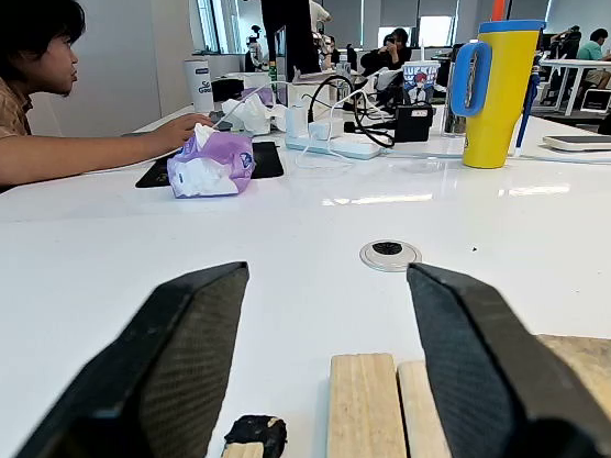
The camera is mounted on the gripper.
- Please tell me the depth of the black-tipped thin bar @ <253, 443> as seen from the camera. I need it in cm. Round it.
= 15
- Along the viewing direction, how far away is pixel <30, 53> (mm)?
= 756
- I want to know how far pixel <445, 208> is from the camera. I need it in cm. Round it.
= 42
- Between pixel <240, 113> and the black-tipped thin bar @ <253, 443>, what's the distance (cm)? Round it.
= 83
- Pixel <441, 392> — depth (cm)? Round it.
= 7
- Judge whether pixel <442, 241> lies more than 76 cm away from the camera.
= No
